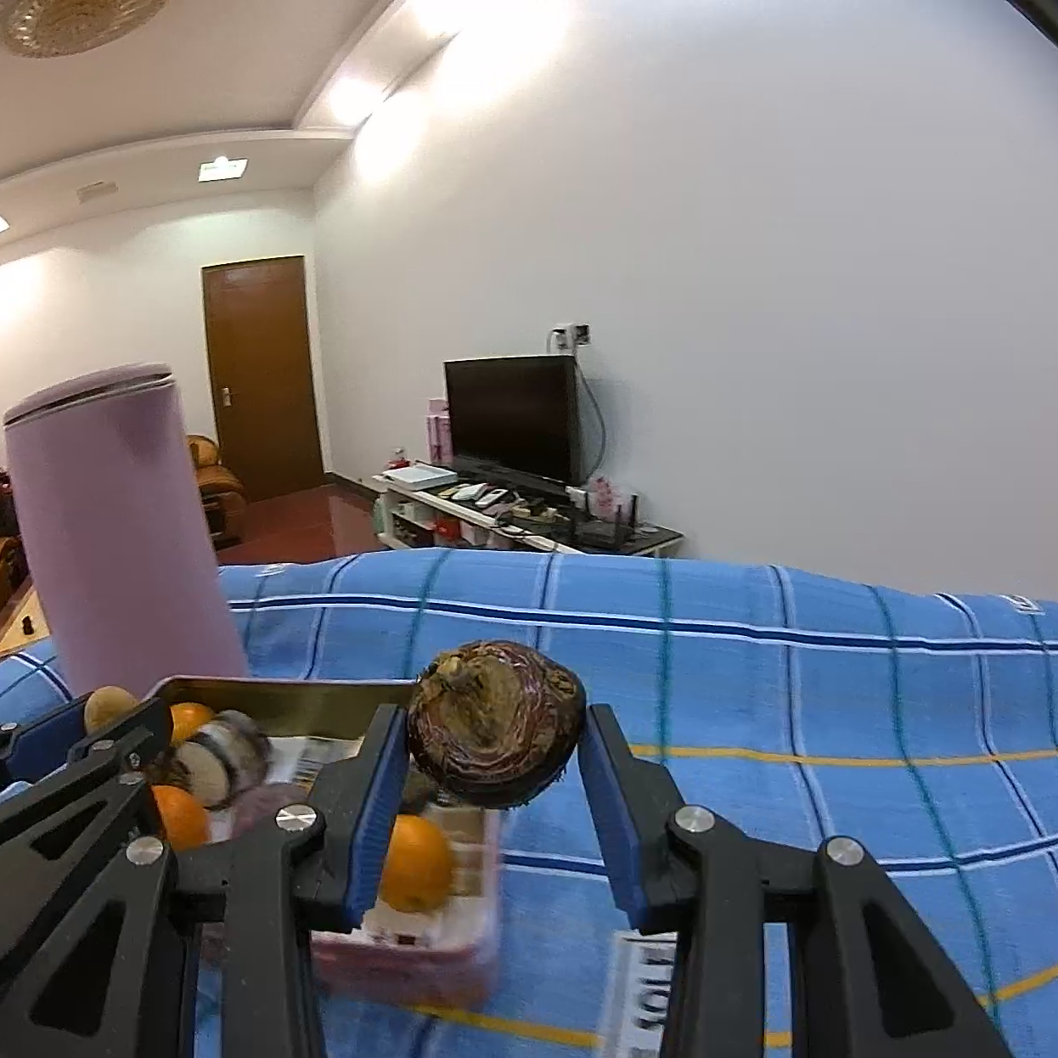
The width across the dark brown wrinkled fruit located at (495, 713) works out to 0.04 metres.
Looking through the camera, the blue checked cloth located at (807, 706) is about 0.27 metres away.
